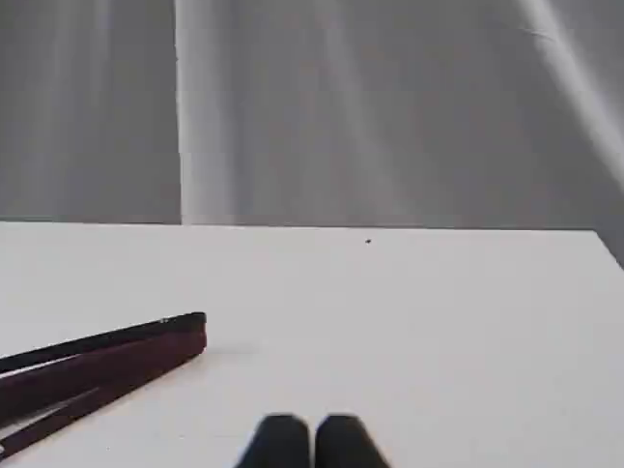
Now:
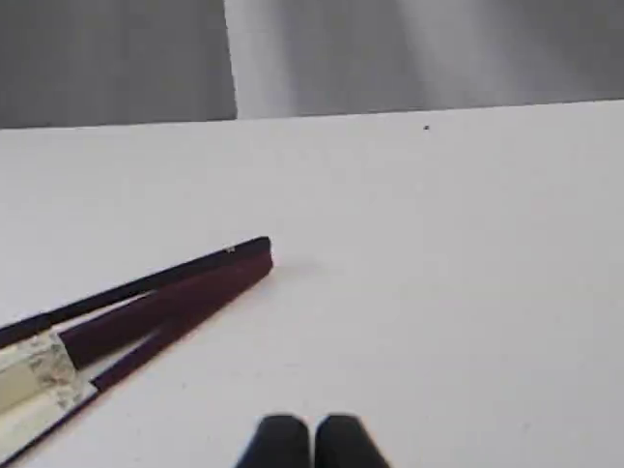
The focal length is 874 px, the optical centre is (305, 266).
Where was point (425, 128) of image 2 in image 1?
[367, 241]
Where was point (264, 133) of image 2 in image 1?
[205, 236]
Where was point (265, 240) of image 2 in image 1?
[200, 315]
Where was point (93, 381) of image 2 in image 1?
[0, 441]
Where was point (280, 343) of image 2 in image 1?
[207, 415]
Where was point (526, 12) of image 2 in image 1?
[465, 189]
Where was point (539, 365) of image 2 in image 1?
[475, 447]
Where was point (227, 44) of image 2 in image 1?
[178, 198]
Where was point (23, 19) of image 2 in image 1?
out of view
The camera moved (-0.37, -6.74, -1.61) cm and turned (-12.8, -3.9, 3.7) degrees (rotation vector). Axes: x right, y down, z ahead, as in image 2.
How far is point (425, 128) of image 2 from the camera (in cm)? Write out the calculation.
In image 1: (367, 241)
Lens distortion: small
With the camera's turn undone = (367, 241) rotated by (12.8, 3.9, -3.7) degrees = (422, 34)
Disparity in y = 34 - 128 = -94 px
Pixels from centre = 34 - 266 = -232 px
Depth = (focal length × move down - pixels from centre × move ahead) / disparity = (874 × (-6.74) - (-232) × (-1.61)) / (-94) = (-5890.76 - 373.52) / (-94) = -6264.28 / (-94) = 66.6 cm
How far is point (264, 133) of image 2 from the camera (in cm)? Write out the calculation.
In image 1: (205, 236)
Lens distortion: small
With the camera's turn undone = (205, 236) rotated by (12.8, 3.9, -3.7) degrees = (255, 41)
Disparity in y = 41 - 133 = -92 px
Pixels from centre = 41 - 266 = -225 px
Depth = (focal length × move down - pixels from centre × move ahead) / disparity = (874 × (-6.74) - (-225) × (-1.61)) / (-92) = (-5890.76 - 362.25) / (-92) = -6253.01 / (-92) = 68.0 cm
